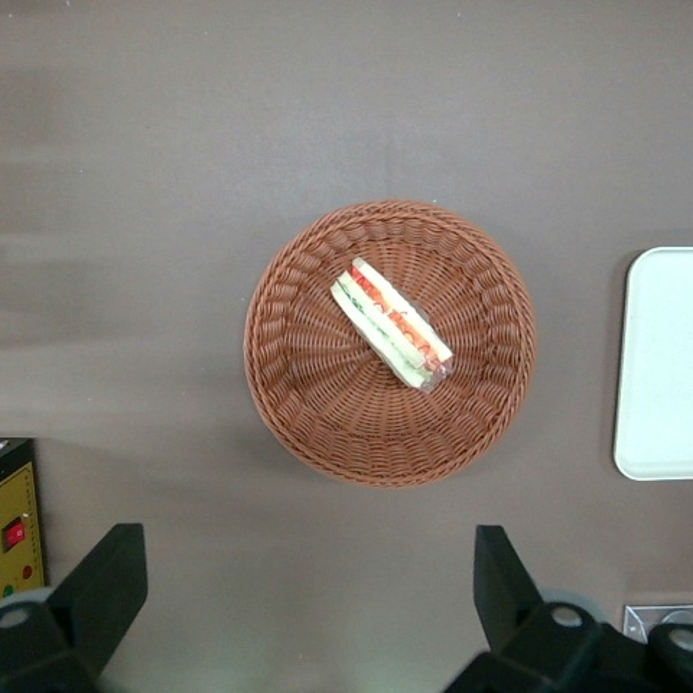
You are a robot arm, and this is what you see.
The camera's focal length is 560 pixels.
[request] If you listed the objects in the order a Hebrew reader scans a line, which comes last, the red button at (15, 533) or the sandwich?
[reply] the red button
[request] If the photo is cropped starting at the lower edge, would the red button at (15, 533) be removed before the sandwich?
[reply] yes
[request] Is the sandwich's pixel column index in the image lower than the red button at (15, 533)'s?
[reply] no
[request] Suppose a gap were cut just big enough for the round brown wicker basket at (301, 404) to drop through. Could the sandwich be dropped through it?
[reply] yes
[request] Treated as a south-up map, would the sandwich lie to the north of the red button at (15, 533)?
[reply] no
